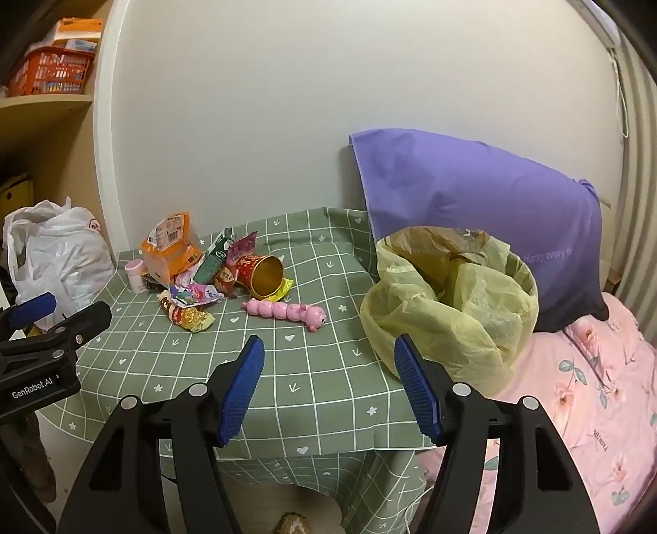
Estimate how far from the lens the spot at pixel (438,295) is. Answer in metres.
0.364 m.
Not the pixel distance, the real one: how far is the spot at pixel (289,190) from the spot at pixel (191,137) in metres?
0.264 m.
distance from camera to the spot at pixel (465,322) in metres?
0.227 m.
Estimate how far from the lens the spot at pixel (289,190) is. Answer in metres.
0.541 m.
